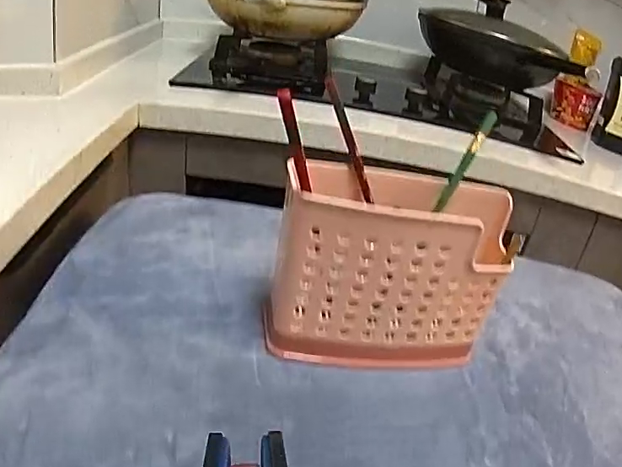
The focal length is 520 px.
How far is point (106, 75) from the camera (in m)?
0.858
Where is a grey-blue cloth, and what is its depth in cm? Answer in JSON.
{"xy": [563, 458], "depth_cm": 35.5}
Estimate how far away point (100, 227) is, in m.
0.549
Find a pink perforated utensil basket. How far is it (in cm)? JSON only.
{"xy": [390, 284], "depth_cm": 37.0}
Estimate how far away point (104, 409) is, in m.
0.359
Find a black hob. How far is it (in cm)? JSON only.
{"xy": [442, 93], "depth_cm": 90.9}
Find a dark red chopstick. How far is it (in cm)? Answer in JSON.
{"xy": [296, 151], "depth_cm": 31.1}
